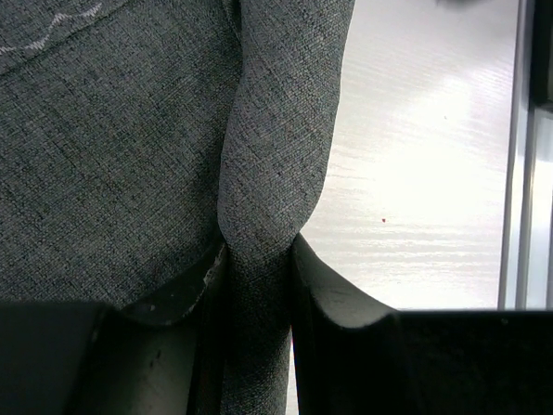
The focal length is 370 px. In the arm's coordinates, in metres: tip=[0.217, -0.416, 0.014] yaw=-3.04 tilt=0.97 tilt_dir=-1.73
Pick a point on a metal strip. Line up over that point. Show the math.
Metal strip: pixel (516, 155)
Spot straight below the gripper: (257, 239)
Offset right in the picture ≈ 0.177 m
Offset up in the picture ≈ 0.045 m
Picture right, in the arm's axes = (cos(yaw), sin(yaw)) = (cos(-3.04), sin(-3.04)) = (-0.995, -0.101)
Picture up, in the arm's axes = (-sin(yaw), cos(yaw)) = (0.101, -0.995)
Move = offset right · picture right + offset up · picture up = 0.177 · (-0.995, -0.101) + 0.045 · (0.101, -0.995) = (-0.172, -0.063) m
New position = tip + move = (0.217, -0.416) + (-0.172, -0.063) = (0.045, -0.479) m
Length of the move = √((-0.172)² + (-0.063)²) = 0.183 m
Already lined up (within 0.02 m)? 0.183 ≥ 0.02, so no
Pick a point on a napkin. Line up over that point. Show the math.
Napkin: pixel (98, 136)
Spot straight below the gripper: (257, 239)
Offset right in the picture ≈ -0.060 m
Offset up in the picture ≈ 0.039 m
Picture right, in the arm's axes = (cos(yaw), sin(yaw)) = (cos(-3.04), sin(-3.04)) = (-0.995, -0.101)
Picture up, in the arm's axes = (-sin(yaw), cos(yaw)) = (0.101, -0.995)
Move = offset right · picture right + offset up · picture up = -0.060 · (-0.995, -0.101) + 0.039 · (0.101, -0.995) = (0.064, -0.033) m
New position = tip + move = (0.217, -0.416) + (0.064, -0.033) = (0.281, -0.449) m
Length of the move = √(0.064² + (-0.033)²) = 0.072 m
Already lined up (within 0.02 m)? 0.072 ≥ 0.02, so no
